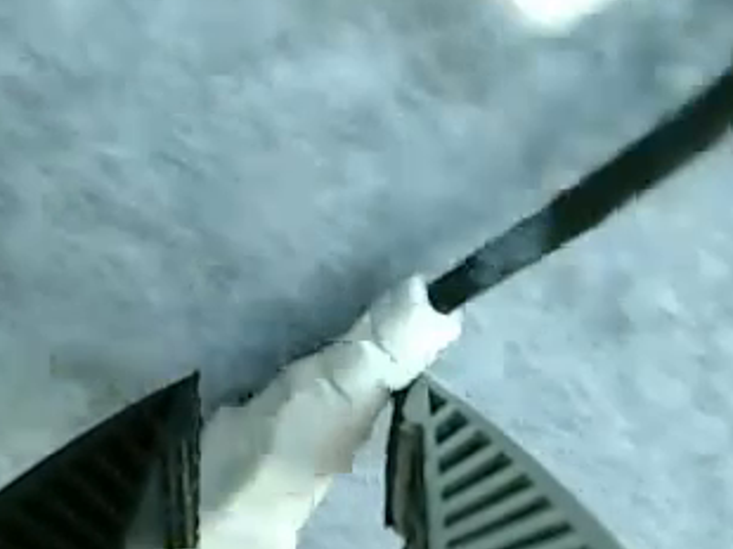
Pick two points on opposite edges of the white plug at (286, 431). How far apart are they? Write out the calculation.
Physical size ≈ 1.5 cm
Opposite edges: (243, 400), (343, 473)
Size in the image = √((343 − 243)² + (473 − 400)²) = 124 px
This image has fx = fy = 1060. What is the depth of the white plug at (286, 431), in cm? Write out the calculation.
Distance from the camera = focal length × physical size / size in the image = 1060 × 1.5 / 124 = 12.8 cm
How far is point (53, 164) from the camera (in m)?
0.119
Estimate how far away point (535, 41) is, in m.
0.103
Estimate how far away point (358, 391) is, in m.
0.126
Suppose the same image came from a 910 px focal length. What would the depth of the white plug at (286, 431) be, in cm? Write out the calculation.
Distance from the camera = focal length × physical size / size in the image = 910 × 1.5 / 124 = 11.0 cm
